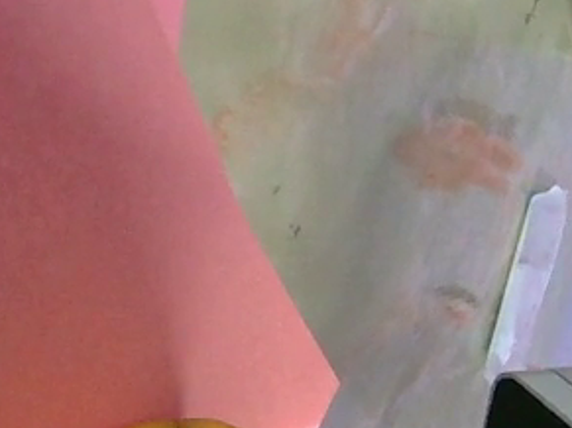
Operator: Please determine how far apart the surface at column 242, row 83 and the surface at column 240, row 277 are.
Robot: 4.9 cm
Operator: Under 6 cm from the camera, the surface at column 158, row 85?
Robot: No
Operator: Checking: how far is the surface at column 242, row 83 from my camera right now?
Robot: 13.5 cm
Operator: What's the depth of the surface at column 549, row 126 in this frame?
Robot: 38.9 cm
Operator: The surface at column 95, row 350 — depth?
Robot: 8.2 cm
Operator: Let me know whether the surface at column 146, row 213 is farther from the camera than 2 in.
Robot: Yes
